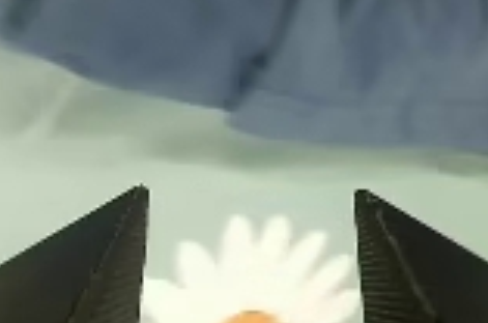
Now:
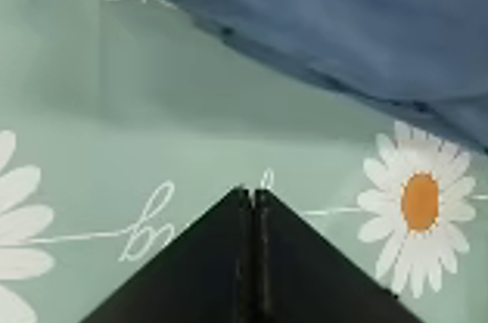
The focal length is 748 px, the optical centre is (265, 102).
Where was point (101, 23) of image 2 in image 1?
[447, 165]
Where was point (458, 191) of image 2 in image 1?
out of view
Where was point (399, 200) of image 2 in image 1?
out of view
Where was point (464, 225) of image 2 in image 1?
out of view
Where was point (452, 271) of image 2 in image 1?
out of view
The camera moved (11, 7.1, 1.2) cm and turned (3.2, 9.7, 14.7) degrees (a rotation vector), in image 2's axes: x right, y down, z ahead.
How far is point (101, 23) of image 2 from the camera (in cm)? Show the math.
In image 1: (447, 165)
Lens distortion: small
With the camera's turn undone = (447, 165) rotated by (-3.2, -9.7, -14.7) degrees = (334, 173)
Disparity in x = 334 - 101 = 233 px
Pixels from centre = 334 - 265 = 69 px
Depth = (focal length × move right - pixels from centre × move ahead) / disparity = (748 × 11 - 69 × 1.2) / 233 = (8228 - 82.8) / 233 = 8145.2 / 233 = 35.0 cm
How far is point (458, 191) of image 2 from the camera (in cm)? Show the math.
In image 1: out of view, so can't triangulate
Depth by eye ≈ 52.1 cm
